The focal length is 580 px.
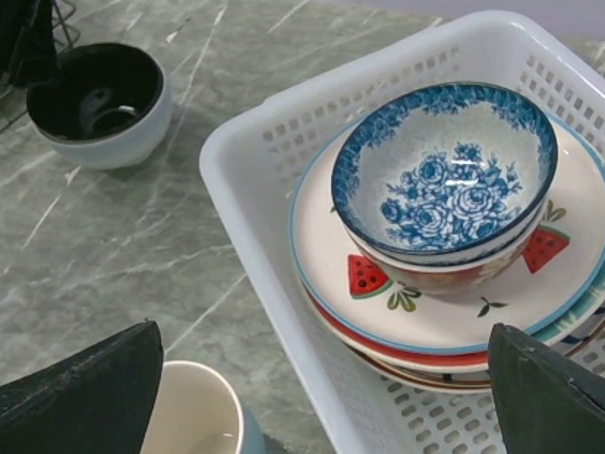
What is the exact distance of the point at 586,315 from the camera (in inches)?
12.07

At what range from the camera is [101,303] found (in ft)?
1.54

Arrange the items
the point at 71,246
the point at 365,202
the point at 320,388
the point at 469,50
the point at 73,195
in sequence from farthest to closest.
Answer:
the point at 73,195
the point at 71,246
the point at 469,50
the point at 365,202
the point at 320,388

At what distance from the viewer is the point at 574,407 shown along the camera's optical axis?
3.50 inches

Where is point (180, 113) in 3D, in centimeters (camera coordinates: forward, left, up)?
(57.9, 11.7, 11.0)

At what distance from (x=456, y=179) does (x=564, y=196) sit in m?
0.08

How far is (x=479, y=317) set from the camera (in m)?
0.33

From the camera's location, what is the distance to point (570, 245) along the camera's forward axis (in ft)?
1.11

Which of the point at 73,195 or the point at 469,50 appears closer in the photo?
the point at 469,50

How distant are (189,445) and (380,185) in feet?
0.69

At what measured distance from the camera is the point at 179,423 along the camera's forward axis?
35.3 centimetres

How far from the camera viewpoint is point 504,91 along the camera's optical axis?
31.4 centimetres

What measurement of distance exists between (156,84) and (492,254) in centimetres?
34.9

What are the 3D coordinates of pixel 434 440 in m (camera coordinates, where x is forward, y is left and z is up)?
(0.361, -0.086, -0.139)

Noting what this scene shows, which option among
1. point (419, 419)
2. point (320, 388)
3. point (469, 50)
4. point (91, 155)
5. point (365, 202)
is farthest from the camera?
point (91, 155)

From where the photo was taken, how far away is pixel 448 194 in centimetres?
34.3

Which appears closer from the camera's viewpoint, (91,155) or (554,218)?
(554,218)

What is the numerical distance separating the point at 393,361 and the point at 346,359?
0.170 feet

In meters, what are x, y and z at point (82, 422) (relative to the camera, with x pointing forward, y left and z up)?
(0.106, 0.040, -0.036)

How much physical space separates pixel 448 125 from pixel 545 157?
0.238ft

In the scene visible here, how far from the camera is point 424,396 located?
1.241 feet

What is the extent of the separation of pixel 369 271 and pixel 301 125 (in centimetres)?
12.2
